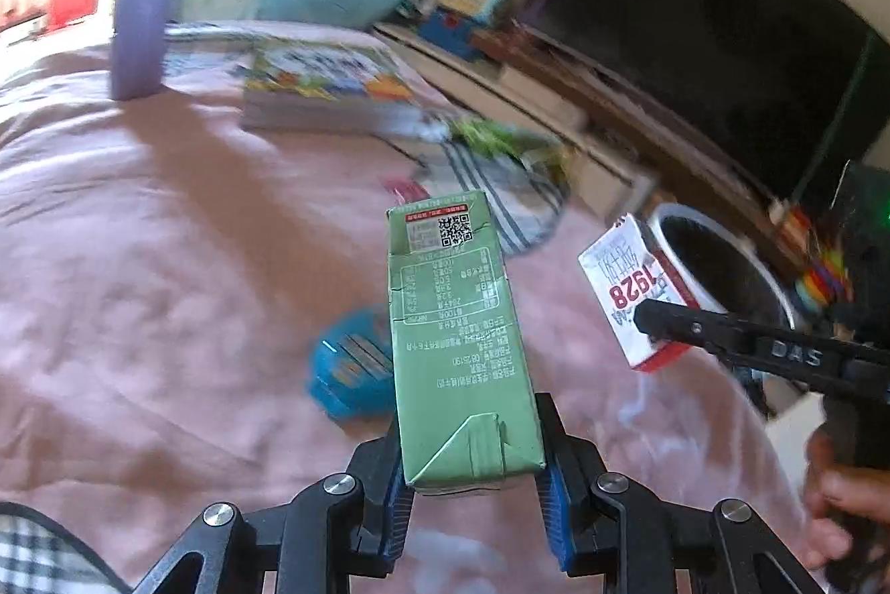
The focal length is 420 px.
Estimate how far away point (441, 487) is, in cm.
8.3
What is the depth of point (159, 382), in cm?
12.7
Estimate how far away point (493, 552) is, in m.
0.137
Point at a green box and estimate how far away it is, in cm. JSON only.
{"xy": [463, 391], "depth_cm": 9.5}
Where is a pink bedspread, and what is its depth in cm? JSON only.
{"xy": [143, 279], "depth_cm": 15.0}
